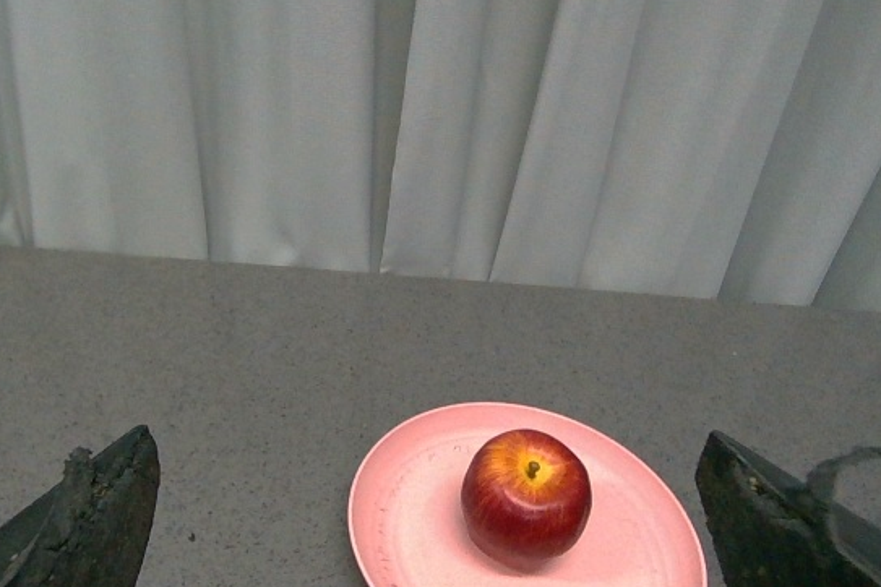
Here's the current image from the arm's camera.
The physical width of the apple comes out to 0.076 m.
